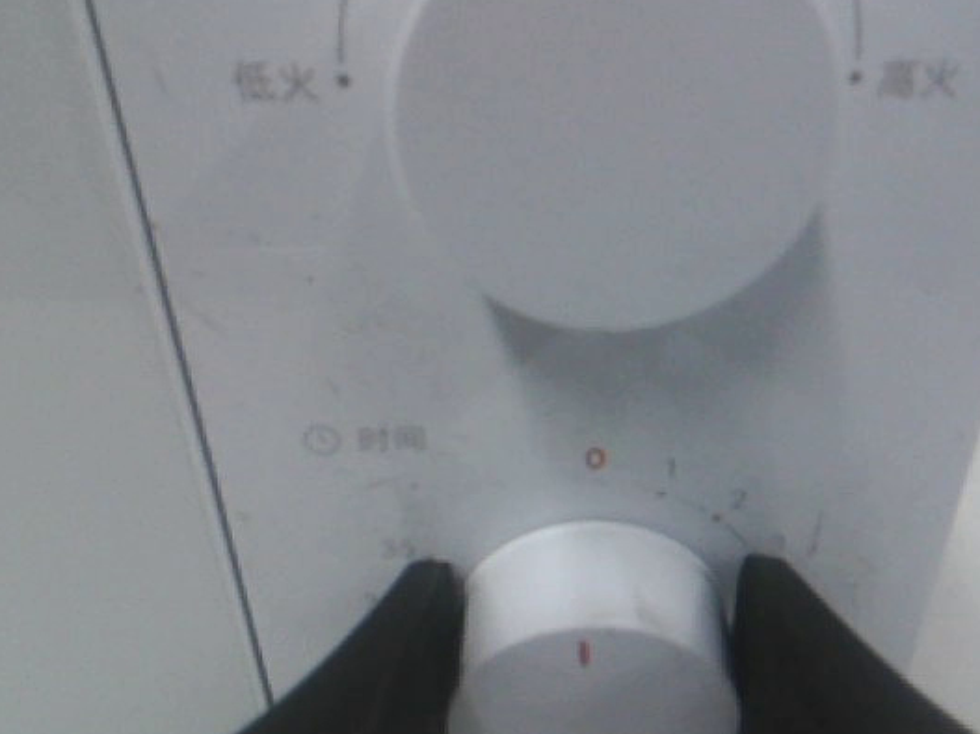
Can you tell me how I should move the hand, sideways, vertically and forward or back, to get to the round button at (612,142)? The TCP reaches the round button at (612,142) after a tool-frame translation of 1 mm to the right, 64 mm up and 24 mm back.
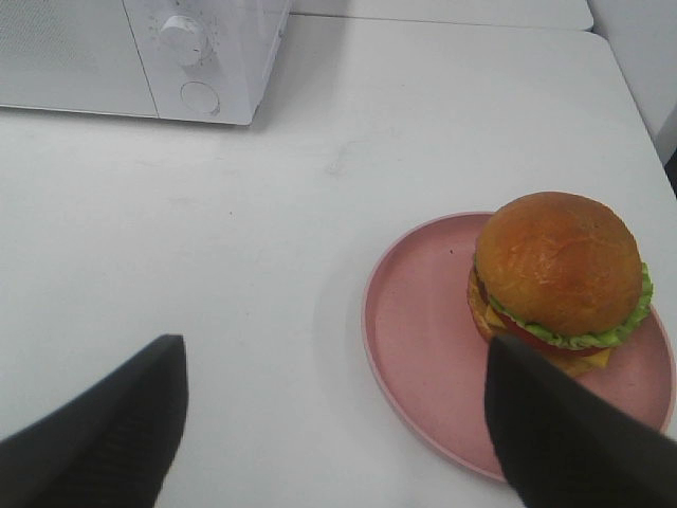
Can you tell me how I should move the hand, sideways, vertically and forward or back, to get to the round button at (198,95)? The TCP reaches the round button at (198,95) after a tool-frame translation of 123 mm to the left, 16 mm up and 410 mm forward.
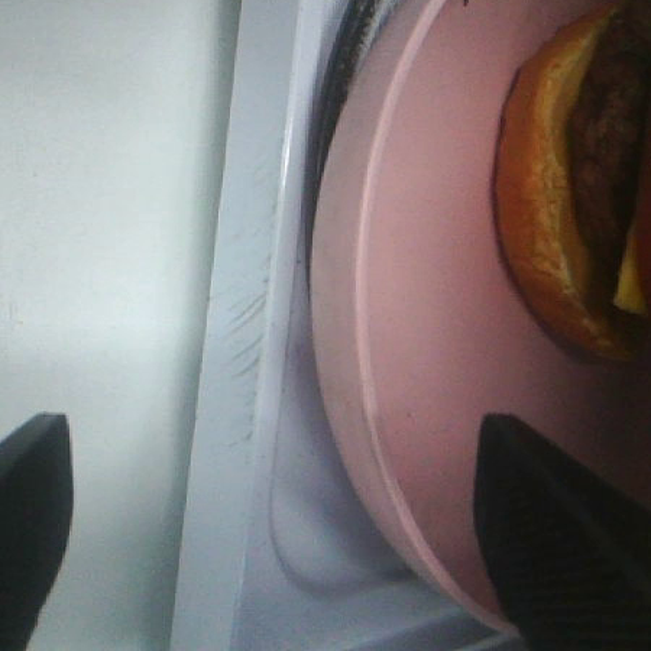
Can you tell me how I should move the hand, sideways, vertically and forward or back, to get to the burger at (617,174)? The TCP reaches the burger at (617,174) after a tool-frame translation of 91 mm to the right, 29 mm up and 85 mm forward.
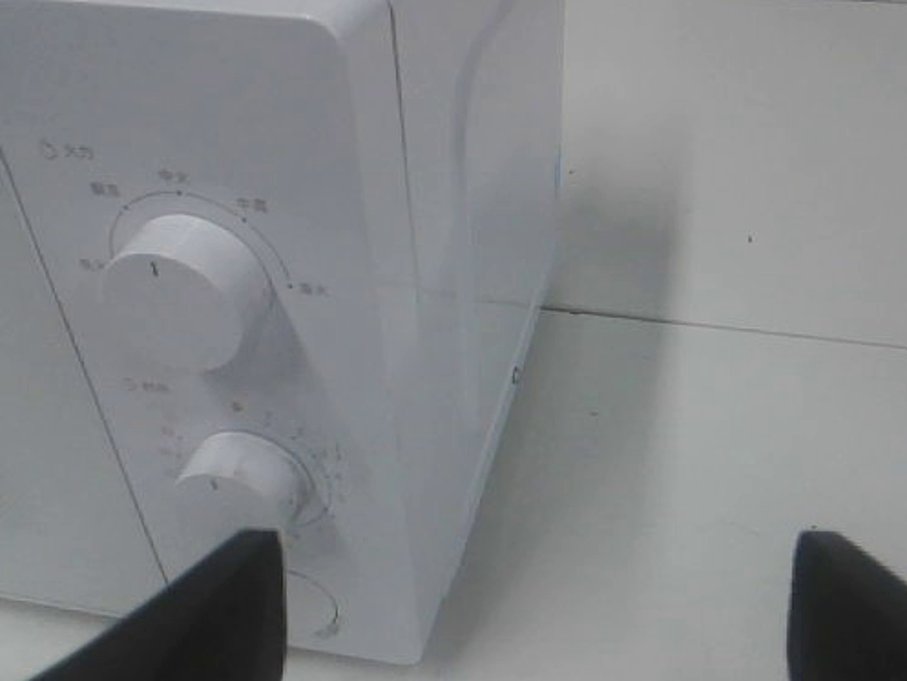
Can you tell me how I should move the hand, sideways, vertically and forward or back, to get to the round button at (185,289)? The TCP reaches the round button at (185,289) after a tool-frame translation of 83 mm to the left, 9 mm up and 111 mm forward.
